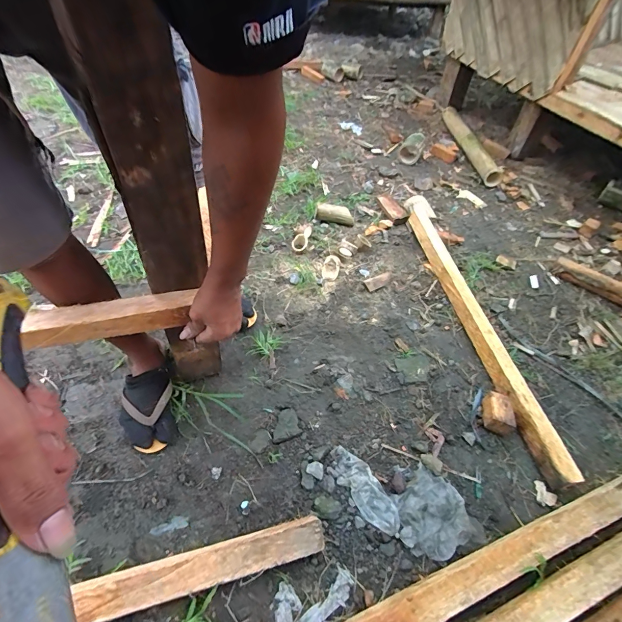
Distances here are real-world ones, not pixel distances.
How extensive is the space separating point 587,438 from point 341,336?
0.595 m

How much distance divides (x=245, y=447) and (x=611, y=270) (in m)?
1.261

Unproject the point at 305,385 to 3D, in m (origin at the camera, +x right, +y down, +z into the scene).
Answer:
(-0.014, 0.173, 0.805)

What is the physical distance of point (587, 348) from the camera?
36.39 inches

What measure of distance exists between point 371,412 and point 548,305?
0.663 m

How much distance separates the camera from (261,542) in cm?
56.8

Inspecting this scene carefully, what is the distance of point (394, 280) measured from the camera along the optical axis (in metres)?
1.051

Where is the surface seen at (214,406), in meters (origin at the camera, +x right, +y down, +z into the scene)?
(-0.212, 0.208, 0.759)

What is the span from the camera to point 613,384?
0.863 metres

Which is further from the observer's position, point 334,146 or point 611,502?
point 334,146

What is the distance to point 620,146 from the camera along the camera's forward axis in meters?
1.240

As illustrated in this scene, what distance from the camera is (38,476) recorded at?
172 millimetres

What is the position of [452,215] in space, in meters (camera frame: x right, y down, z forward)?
(0.536, -0.361, 1.308)

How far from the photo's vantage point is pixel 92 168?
129.9 cm

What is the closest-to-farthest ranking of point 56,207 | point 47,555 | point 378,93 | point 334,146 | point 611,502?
point 47,555 < point 56,207 < point 611,502 < point 334,146 < point 378,93

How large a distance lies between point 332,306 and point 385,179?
750 millimetres

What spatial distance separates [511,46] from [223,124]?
5.994 feet

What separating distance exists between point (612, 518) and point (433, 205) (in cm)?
107.1

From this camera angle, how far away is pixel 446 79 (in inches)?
80.18

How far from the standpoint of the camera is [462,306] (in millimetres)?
951

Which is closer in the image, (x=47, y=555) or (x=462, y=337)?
(x=47, y=555)

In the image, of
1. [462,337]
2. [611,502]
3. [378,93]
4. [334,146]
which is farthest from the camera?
[378,93]

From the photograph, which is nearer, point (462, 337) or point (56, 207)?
point (56, 207)
